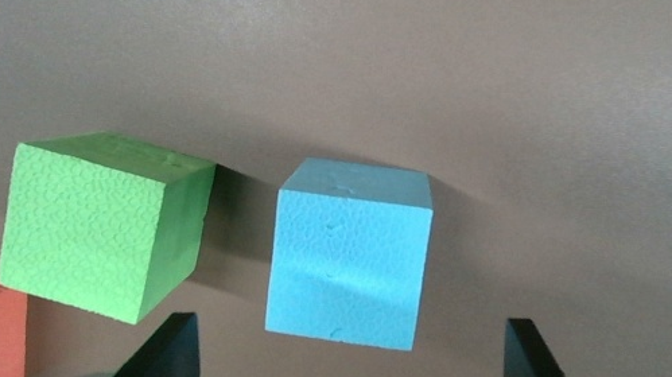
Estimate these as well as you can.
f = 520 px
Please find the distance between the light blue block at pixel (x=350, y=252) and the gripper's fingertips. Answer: 42mm
